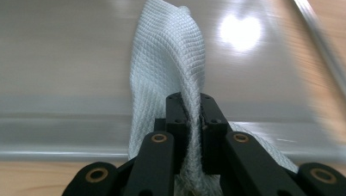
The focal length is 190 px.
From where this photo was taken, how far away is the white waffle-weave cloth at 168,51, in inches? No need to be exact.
The white waffle-weave cloth at 168,51 sits about 4 inches away.

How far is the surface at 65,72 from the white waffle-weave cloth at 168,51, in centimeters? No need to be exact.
Roughly 8 centimeters in a straight line.

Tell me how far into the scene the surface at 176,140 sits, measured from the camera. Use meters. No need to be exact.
The camera is 0.08 meters from the surface at 176,140.

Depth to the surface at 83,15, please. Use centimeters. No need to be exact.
It's about 17 centimeters away.

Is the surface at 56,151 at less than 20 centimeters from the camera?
yes

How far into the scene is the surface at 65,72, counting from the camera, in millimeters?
About 136 millimeters from the camera.

